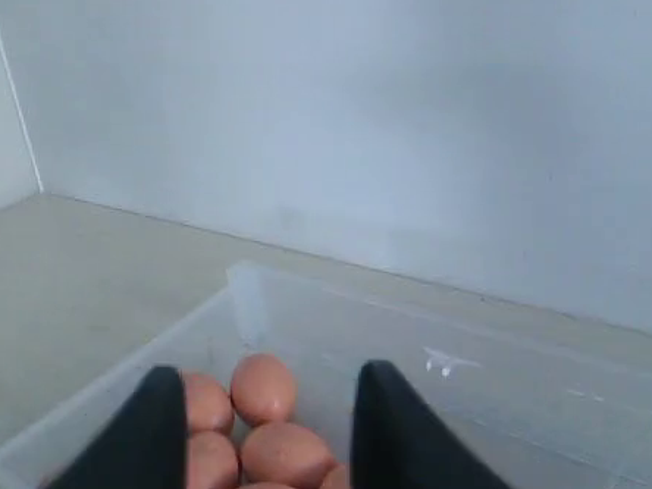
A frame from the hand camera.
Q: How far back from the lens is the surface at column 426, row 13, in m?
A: 0.541
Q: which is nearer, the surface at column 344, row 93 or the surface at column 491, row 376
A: surface at column 491, row 376
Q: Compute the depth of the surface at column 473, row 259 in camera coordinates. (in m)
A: 0.615
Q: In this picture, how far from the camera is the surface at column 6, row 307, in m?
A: 0.707
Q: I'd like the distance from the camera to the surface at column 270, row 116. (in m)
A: 0.681
